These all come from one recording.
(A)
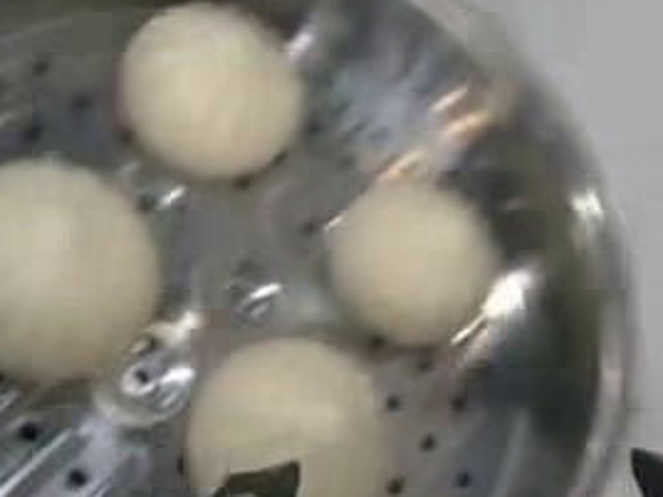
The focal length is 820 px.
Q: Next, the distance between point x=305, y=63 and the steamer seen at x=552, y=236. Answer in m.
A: 0.142
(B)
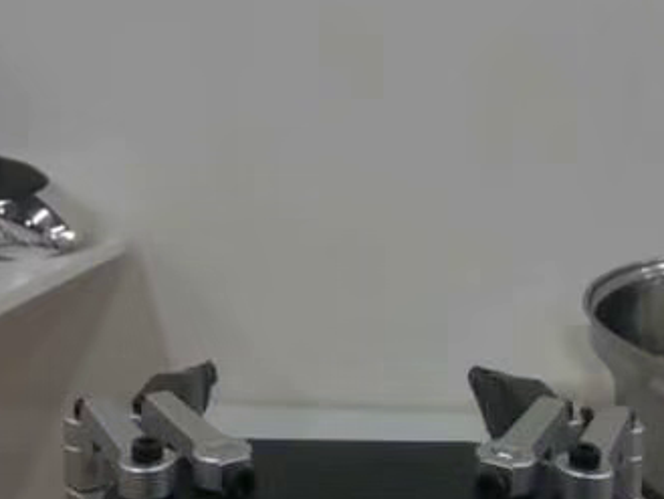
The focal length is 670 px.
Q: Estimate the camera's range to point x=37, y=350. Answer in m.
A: 0.852
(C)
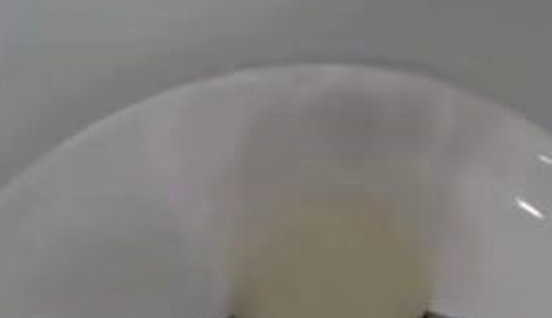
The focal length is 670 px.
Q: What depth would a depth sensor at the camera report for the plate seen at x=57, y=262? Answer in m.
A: 0.215
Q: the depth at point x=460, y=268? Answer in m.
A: 0.246
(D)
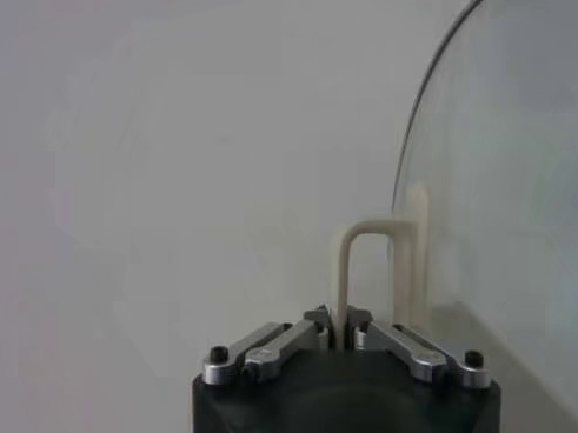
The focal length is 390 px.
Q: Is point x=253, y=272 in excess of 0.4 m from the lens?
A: Yes.
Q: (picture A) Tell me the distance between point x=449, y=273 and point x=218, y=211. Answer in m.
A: 0.101
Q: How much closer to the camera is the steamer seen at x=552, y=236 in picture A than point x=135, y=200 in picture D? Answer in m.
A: 0.156
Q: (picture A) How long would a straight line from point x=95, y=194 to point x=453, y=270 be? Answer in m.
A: 0.144
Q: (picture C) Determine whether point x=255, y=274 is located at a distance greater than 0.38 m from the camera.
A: No.
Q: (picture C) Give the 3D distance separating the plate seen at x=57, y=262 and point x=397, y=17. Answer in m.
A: 0.149
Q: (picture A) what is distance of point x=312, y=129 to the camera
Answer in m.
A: 0.389
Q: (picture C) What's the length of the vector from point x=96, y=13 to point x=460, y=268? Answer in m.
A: 0.159
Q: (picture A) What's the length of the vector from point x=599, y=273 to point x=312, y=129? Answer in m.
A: 0.148
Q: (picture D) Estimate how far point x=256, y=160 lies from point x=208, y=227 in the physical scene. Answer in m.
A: 0.106
